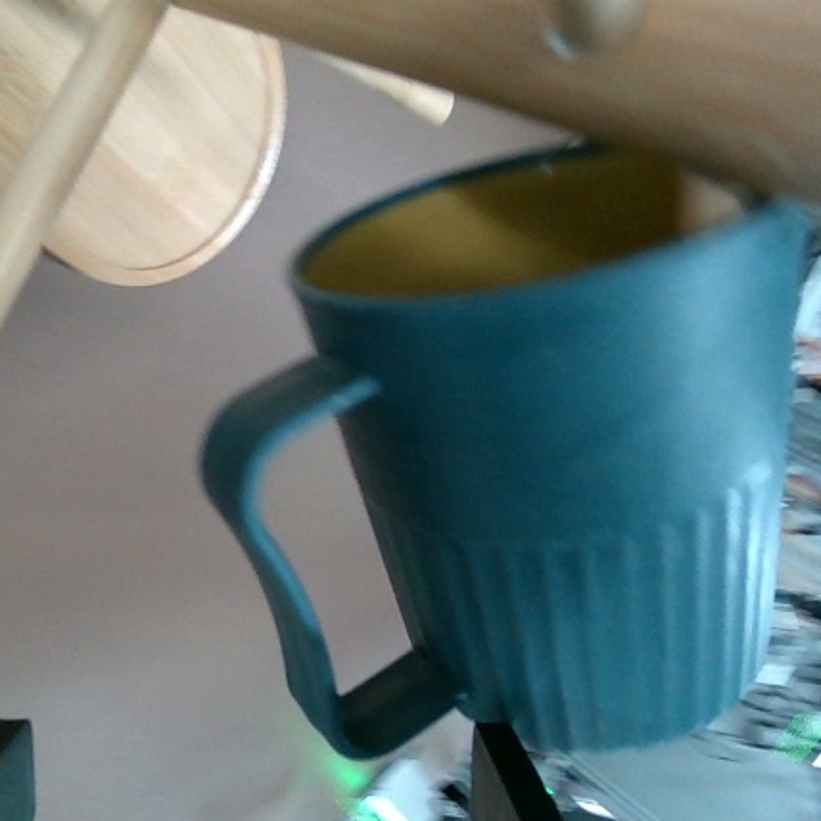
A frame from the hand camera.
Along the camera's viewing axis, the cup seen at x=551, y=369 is 4 in out.
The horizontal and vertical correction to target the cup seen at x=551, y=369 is 2 in right and 3 in up.
